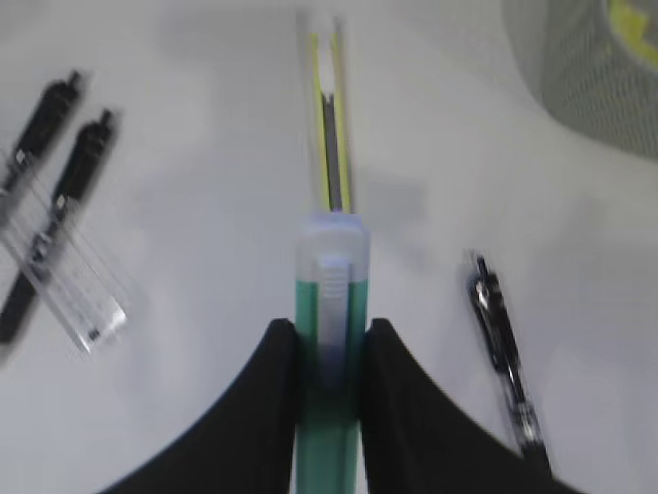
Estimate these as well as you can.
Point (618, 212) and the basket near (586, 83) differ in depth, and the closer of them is the basket near (586, 83).
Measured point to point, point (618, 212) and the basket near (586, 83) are 86 mm apart.
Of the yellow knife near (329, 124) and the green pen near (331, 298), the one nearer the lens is the green pen.
